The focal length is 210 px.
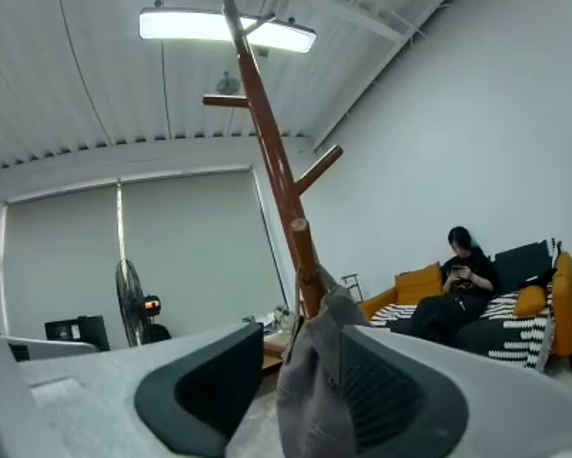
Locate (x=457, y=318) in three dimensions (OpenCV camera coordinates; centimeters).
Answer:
(103.3, 56.4, 103.4)

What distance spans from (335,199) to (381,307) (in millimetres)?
1582

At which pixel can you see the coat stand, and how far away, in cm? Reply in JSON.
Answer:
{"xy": [270, 147], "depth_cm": 28.6}

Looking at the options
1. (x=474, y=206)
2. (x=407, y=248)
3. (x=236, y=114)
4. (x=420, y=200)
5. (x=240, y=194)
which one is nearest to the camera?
(x=474, y=206)

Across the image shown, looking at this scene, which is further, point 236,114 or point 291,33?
point 236,114

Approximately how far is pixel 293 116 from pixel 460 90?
1.884 meters

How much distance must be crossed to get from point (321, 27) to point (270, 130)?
1.947m

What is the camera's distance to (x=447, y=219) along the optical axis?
5.213 ft

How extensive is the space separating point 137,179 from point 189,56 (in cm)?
156.8

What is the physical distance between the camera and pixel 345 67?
1885mm

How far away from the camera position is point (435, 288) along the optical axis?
5.260ft

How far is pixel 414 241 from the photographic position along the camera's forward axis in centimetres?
193.1

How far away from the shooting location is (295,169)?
289.0 cm

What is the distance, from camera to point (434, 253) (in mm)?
1746

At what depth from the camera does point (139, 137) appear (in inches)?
83.67

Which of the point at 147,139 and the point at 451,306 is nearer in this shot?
the point at 451,306

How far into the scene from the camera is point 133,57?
123.9cm

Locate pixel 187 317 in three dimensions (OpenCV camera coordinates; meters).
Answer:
(-1.081, 0.964, 2.183)
